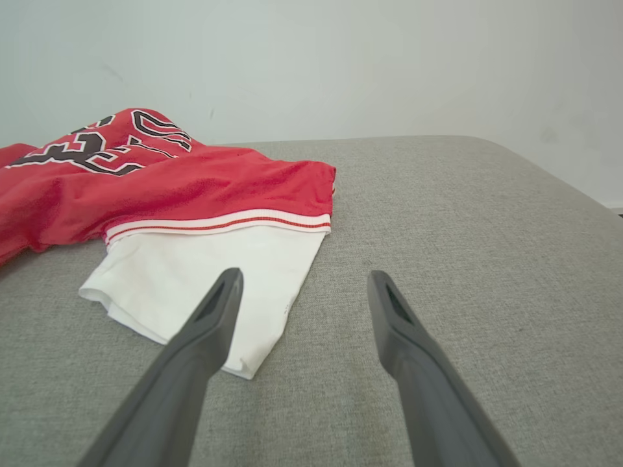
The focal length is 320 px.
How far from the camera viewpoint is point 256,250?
0.715 ft

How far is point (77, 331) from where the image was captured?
0.177m

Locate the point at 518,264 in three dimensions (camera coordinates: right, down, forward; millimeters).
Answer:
(148, 22, 227)

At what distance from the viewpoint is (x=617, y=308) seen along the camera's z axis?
20.0cm

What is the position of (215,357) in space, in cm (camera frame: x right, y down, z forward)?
(-2.4, 3.1, 8.0)

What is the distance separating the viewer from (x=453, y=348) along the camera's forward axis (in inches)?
6.93

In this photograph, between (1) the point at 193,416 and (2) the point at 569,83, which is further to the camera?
(2) the point at 569,83

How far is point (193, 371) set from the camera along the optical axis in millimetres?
71

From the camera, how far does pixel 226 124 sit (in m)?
0.623

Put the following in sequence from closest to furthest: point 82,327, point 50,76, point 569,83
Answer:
point 82,327
point 50,76
point 569,83

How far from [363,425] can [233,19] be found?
60.8cm

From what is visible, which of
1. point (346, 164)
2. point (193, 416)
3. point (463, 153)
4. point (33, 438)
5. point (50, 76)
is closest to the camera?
point (193, 416)

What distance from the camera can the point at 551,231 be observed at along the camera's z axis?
0.861 feet

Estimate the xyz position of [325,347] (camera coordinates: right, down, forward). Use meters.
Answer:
(0.007, 0.062, 0.173)

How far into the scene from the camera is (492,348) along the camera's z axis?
0.579 feet

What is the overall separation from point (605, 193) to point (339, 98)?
783 millimetres

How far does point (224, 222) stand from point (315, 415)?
0.468ft

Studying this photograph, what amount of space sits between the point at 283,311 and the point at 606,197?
106.2cm

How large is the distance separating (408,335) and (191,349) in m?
0.053

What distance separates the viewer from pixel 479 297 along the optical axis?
0.203 m

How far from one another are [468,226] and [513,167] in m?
0.186

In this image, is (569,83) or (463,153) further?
(569,83)

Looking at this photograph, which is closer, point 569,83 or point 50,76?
point 50,76
